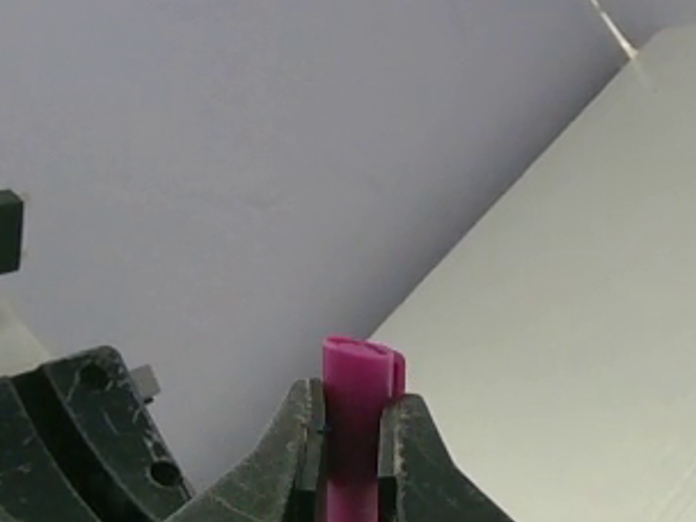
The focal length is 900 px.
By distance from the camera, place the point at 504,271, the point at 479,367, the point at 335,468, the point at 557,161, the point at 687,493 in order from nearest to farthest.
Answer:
1. the point at 335,468
2. the point at 687,493
3. the point at 479,367
4. the point at 504,271
5. the point at 557,161

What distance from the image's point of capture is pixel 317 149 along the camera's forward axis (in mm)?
830

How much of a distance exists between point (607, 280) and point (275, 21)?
1.270 feet

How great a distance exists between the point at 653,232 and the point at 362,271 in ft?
1.04

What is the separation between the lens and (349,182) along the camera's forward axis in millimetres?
843

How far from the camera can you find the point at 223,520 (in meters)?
0.09

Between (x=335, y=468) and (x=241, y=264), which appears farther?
(x=241, y=264)

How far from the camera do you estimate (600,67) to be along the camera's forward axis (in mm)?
930

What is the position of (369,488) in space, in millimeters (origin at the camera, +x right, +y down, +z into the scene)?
(2, 25, 98)

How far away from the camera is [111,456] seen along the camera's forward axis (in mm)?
219

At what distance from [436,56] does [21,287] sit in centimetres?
42.7

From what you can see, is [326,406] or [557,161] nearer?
[326,406]

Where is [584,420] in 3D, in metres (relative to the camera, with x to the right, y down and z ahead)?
(0.136, 0.091, 0.506)

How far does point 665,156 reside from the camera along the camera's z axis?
677 mm

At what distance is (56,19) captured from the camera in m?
0.74

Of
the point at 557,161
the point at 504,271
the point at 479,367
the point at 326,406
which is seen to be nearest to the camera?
the point at 326,406

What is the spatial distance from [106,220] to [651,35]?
0.55m

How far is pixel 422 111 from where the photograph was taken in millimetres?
863

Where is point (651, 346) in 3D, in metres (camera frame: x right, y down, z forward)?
(0.177, 0.050, 0.514)

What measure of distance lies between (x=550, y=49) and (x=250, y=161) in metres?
0.33

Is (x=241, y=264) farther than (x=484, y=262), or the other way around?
(x=241, y=264)

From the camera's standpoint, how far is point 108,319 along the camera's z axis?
2.549 ft
